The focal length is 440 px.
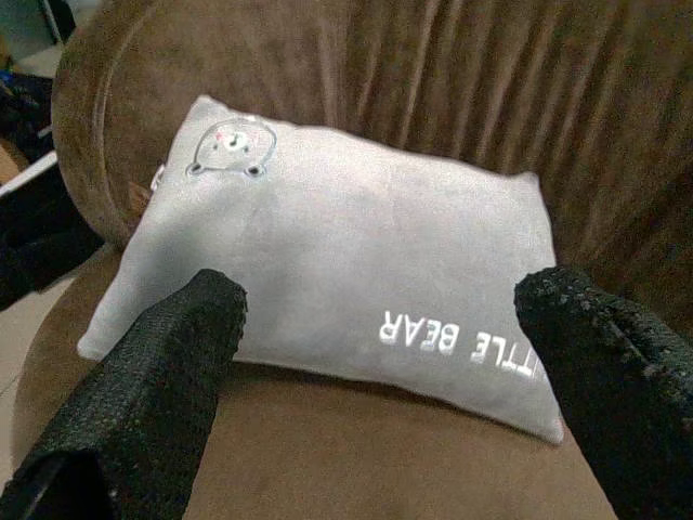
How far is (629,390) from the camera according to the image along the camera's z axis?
0.221 feet

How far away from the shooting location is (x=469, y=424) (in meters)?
0.400

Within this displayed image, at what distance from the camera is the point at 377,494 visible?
0.346 metres

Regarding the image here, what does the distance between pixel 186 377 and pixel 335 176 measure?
32.3cm

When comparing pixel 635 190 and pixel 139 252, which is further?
pixel 635 190

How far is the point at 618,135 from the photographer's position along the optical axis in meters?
0.447

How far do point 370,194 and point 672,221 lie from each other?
303 millimetres

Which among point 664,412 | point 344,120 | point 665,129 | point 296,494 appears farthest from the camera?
point 344,120

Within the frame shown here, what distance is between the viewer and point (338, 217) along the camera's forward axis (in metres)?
0.361

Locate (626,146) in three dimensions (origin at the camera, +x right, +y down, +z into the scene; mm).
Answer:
(287, -110, 444)

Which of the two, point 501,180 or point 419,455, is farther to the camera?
point 501,180

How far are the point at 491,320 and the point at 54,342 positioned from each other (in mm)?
435

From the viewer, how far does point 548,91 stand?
470 millimetres

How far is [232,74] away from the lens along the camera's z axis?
1.567 ft

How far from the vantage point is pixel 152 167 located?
46.6 cm

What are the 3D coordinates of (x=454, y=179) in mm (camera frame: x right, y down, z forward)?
(103, -71, 414)

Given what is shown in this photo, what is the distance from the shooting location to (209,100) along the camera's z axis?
47.1cm

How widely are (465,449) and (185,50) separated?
47.1 centimetres

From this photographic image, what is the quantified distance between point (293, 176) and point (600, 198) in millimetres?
331

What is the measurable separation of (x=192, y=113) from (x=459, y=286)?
324mm

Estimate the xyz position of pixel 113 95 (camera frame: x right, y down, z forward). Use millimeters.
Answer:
(-230, -157, 432)

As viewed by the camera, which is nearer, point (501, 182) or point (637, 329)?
point (637, 329)

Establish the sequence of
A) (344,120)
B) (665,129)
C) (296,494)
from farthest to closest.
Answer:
(344,120) > (665,129) > (296,494)
